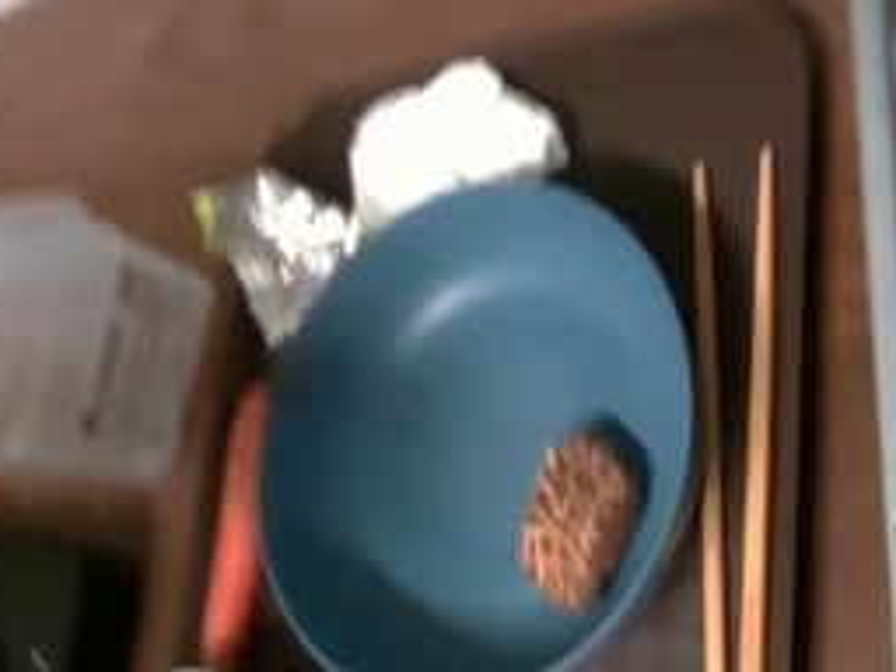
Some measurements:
Quick one: the bowl located at (488,341) or the brown food scrap located at (582,516), which is farther out from the camera? the bowl
Give an estimate of the overall length of the brown food scrap located at (582,516). A rough figure will do. 61 mm
Would you mind estimating how wide the brown food scrap located at (582,516) is? A rough figure will do. 39 mm
